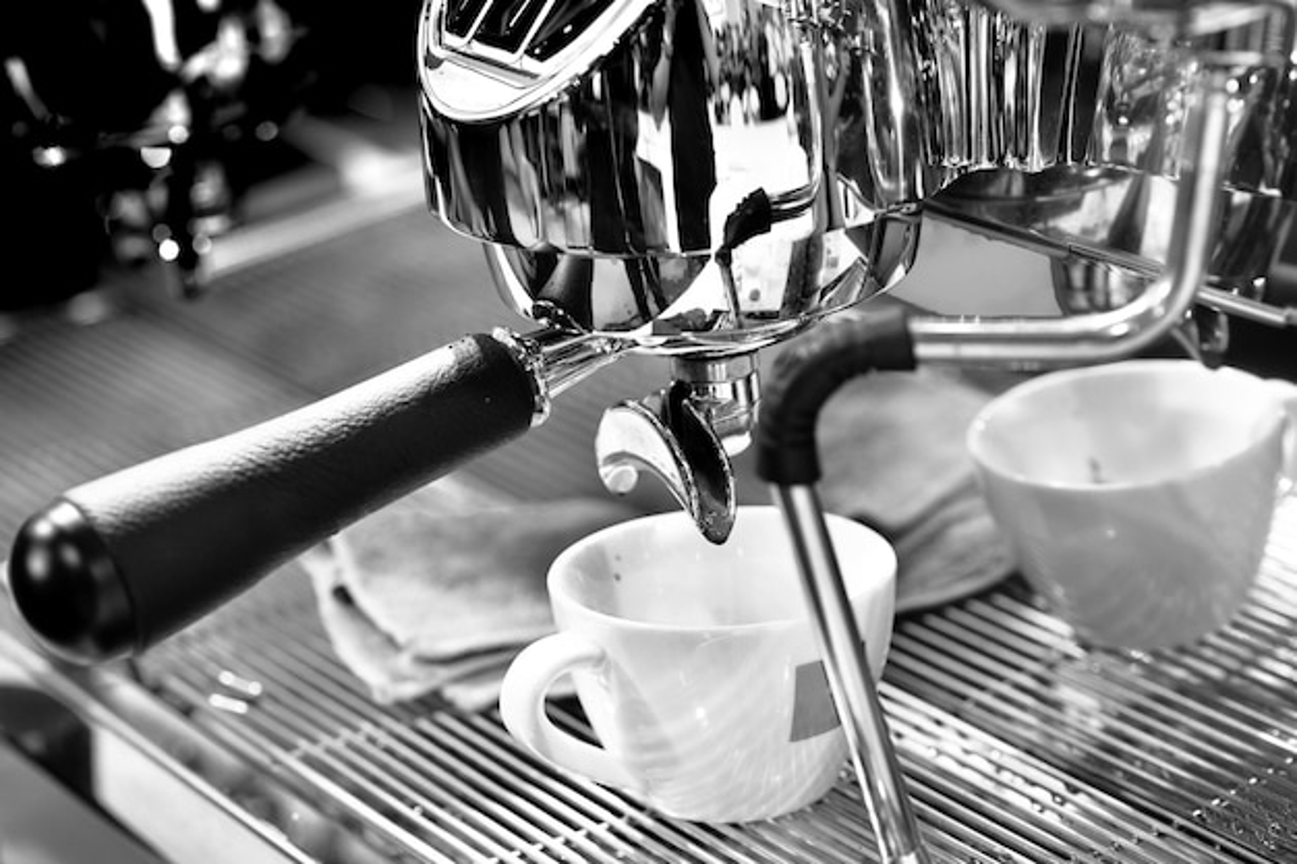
[request] the white espresso cup at (699,666) broader than 10 centimeters
[reply] No
[request] Give the depth of the folded cloth at (500,556) relative to the camera. In centimetres, please.
[reply] 88.3
[request] Would you mind estimating how wide the second white cup at (1138,494) is? In centimetres, please.
[reply] 8.4
